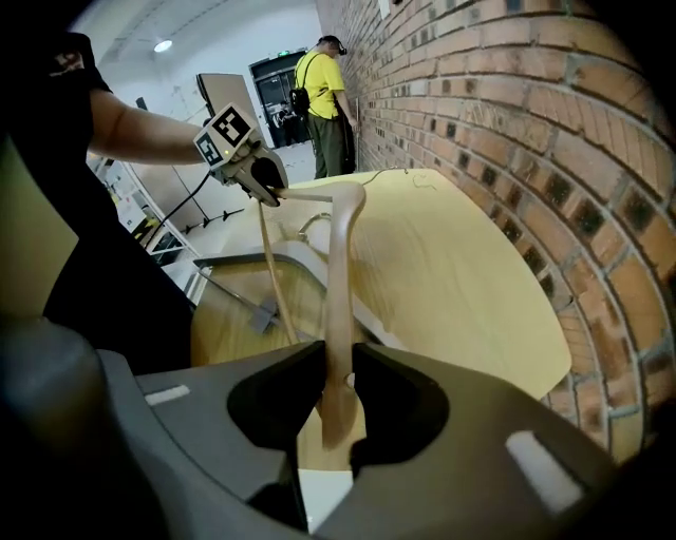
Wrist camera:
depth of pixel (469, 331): 156 millimetres
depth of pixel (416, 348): 157 millimetres
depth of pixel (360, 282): 219 millimetres
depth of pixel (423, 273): 214 millimetres
